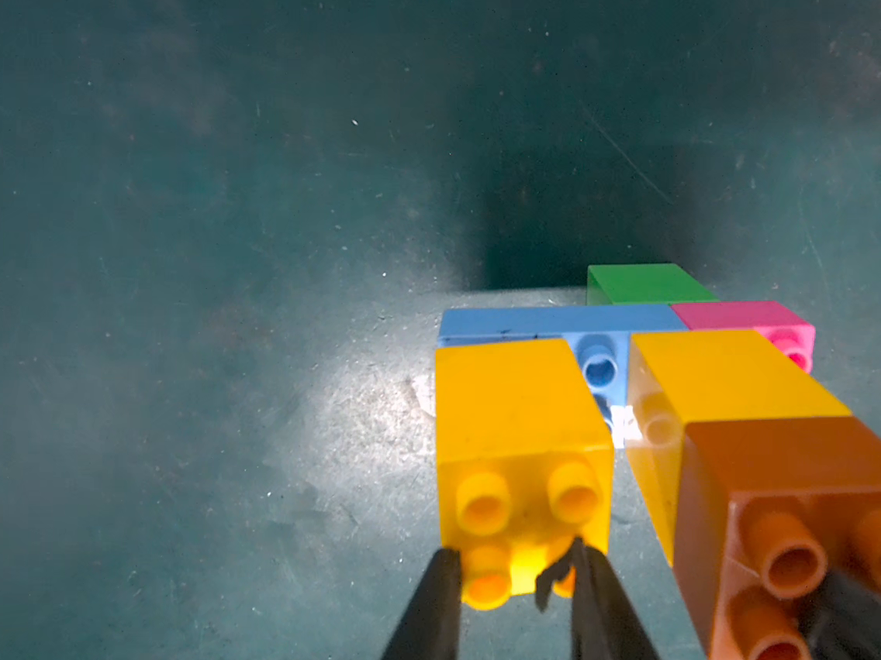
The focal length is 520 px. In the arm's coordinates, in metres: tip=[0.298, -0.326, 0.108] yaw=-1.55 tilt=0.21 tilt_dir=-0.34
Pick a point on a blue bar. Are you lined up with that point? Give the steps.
Blue bar: at (545, 321)
Going straight down, the gripper lands at: (518, 584)
Offset right in the picture ≈ 0.011 m
Offset up in the picture ≈ 0.032 m
Picture right, in the arm's axes = (cos(yaw), sin(yaw)) = (cos(-1.55), sin(-1.55)) = (0.021, -1.000)
Picture up, in the arm's axes = (-sin(yaw), cos(yaw)) = (1.000, 0.021)
Move = offset right × picture right + offset up × picture up = 0.011 × (0.021, -1.000) + 0.032 × (1.000, 0.021) = (0.032, -0.010) m
Goal = tip + move = (0.298, -0.326) + (0.032, -0.010) = (0.330, -0.336) m
Length of the move = √(0.032² + (-0.010)²) = 0.034 m
Lined up (within 0.02 m)? 0.034 ≥ 0.02, so no
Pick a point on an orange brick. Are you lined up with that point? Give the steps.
Orange brick: at (804, 471)
Going straight down, the gripper lands at: (518, 584)
Offset right in the picture ≈ 0.046 m
Offset up in the picture ≈ 0.025 m
Picture right, in the arm's axes = (cos(yaw), sin(yaw)) = (cos(-1.55), sin(-1.55)) = (0.021, -1.000)
Picture up, in the arm's axes = (-sin(yaw), cos(yaw)) = (1.000, 0.021)
Move = offset right × picture right + offset up × picture up = 0.046 × (0.021, -1.000) + 0.025 × (1.000, 0.021) = (0.026, -0.045) m
Goal = tip + move = (0.298, -0.326) + (0.026, -0.045) = (0.324, -0.371) m
Length of the move = √(0.026² + (-0.045)²) = 0.052 m
Lined up (within 0.02 m)? 0.052 ≥ 0.02, so no
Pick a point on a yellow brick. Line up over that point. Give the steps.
Yellow brick: at (513, 414)
Going straight down, the gripper lands at: (518, 584)
Offset right in the picture ≈ 0.001 m
Offset up in the picture ≈ 0.027 m
Picture right, in the arm's axes = (cos(yaw), sin(yaw)) = (cos(-1.55), sin(-1.55)) = (0.021, -1.000)
Picture up, in the arm's axes = (-sin(yaw), cos(yaw)) = (1.000, 0.021)
Move = offset right × picture right + offset up × picture up = 0.001 × (0.021, -1.000) + 0.027 × (1.000, 0.021) = (0.027, 0.000) m
Goal = tip + move = (0.298, -0.326) + (0.027, 0.000) = (0.325, -0.326) m
Length of the move = √(0.027² + 0.000²) = 0.027 m
Lined up before the move (within 0.02 m)? 0.027 ≥ 0.02, so no
